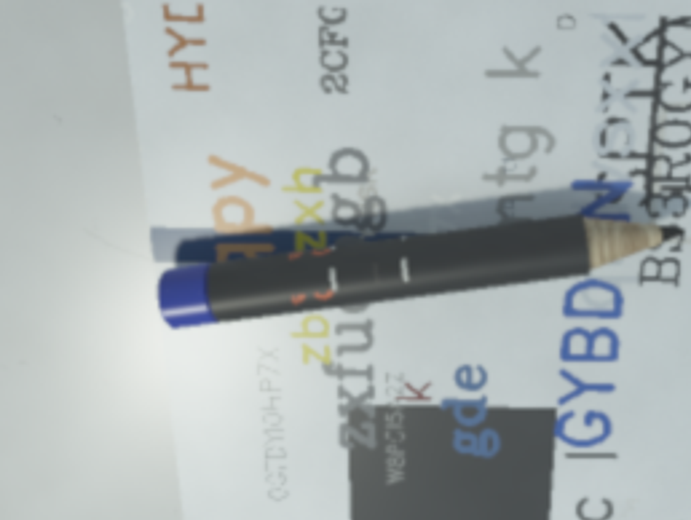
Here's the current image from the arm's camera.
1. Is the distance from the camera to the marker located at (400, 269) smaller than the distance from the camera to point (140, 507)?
yep
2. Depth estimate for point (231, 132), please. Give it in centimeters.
Its depth is about 27.3 cm.
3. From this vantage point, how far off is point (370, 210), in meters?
Point (370, 210) sits about 0.278 m away.
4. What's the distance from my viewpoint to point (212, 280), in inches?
Somewhere near 10.9 in.
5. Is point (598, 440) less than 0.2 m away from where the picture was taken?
nope
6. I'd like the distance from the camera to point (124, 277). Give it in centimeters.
29.7 cm from the camera.
